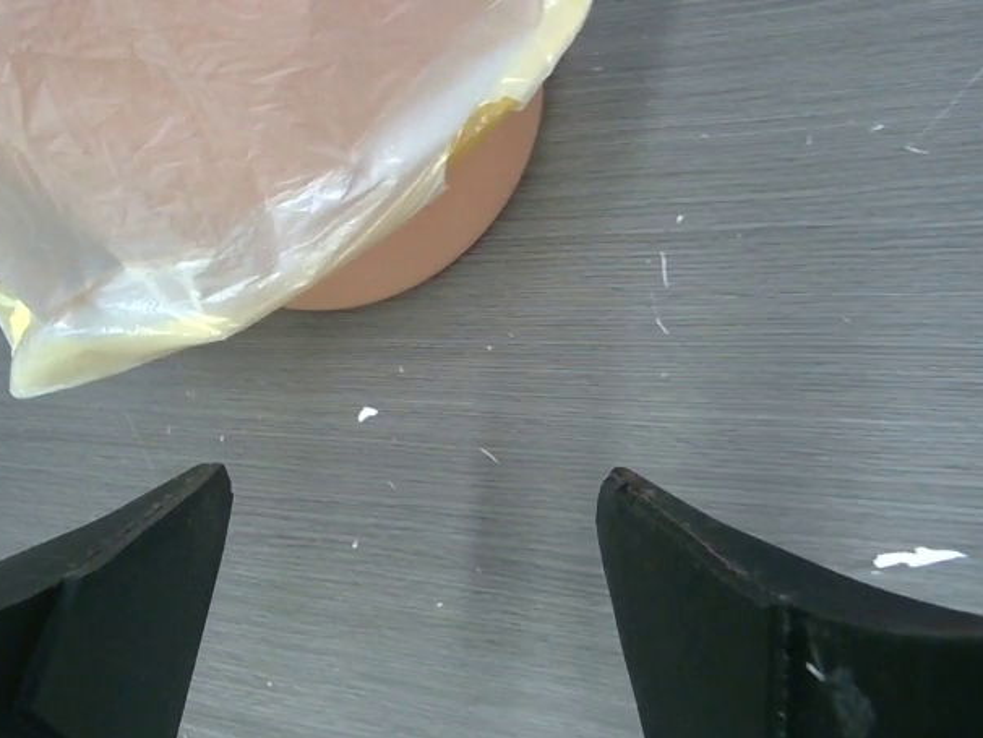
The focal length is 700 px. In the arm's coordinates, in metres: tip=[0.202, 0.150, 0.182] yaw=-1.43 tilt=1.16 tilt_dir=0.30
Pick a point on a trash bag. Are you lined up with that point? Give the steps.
Trash bag: pixel (145, 154)
Going straight down, the gripper lands at: (548, 535)
Offset right in the picture ≈ -0.067 m
Offset up in the picture ≈ 0.085 m
Picture right, in the arm's axes = (cos(yaw), sin(yaw)) = (cos(-1.43), sin(-1.43)) = (0.140, -0.990)
Picture up, in the arm's axes = (-sin(yaw), cos(yaw)) = (0.990, 0.140)
Move = offset right · picture right + offset up · picture up = -0.067 · (0.140, -0.990) + 0.085 · (0.990, 0.140) = (0.075, 0.078) m
Goal = tip + move = (0.202, 0.150) + (0.075, 0.078) = (0.277, 0.228) m
Distance to move = √(0.075² + 0.078²) = 0.108 m
Lined up (within 0.02 m)? 0.108 ≥ 0.02, so no
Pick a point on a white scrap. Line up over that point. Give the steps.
White scrap: pixel (923, 555)
Going straight down, the gripper lands at: (548, 535)
Offset right in the picture ≈ 0.140 m
Offset up in the picture ≈ -0.011 m
Picture right, in the arm's axes = (cos(yaw), sin(yaw)) = (cos(-1.43), sin(-1.43)) = (0.140, -0.990)
Picture up, in the arm's axes = (-sin(yaw), cos(yaw)) = (0.990, 0.140)
Move = offset right · picture right + offset up · picture up = 0.140 · (0.140, -0.990) + (-0.011) · (0.990, 0.140) = (0.009, -0.140) m
Goal = tip + move = (0.202, 0.150) + (0.009, -0.140) = (0.211, 0.010) m
Distance to move = √(0.009² + (-0.140)²) = 0.140 m
Lined up already (within 0.02 m)? 0.140 ≥ 0.02, so no
